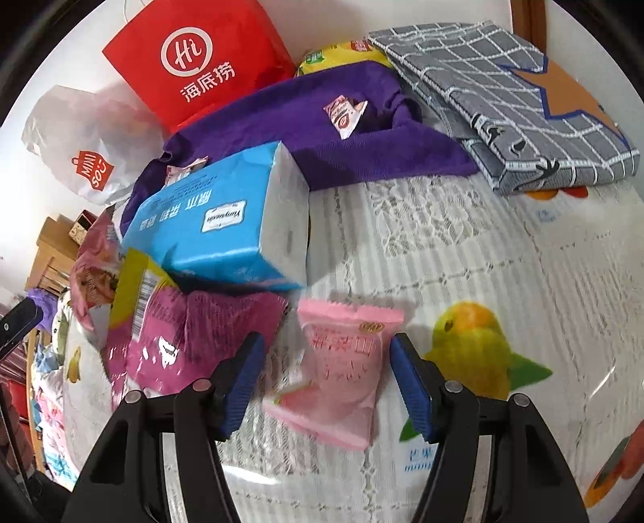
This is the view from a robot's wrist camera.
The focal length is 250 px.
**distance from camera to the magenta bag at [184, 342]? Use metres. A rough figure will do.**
0.10 m.

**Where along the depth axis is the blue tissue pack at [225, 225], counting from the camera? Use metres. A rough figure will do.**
0.11 m.

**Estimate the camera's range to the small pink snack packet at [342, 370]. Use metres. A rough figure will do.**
0.11 m.

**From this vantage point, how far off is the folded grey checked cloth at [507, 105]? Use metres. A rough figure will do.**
0.14 m.

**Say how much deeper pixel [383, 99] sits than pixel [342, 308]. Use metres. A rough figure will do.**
0.04 m.

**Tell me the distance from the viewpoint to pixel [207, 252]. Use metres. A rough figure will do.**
0.11 m.

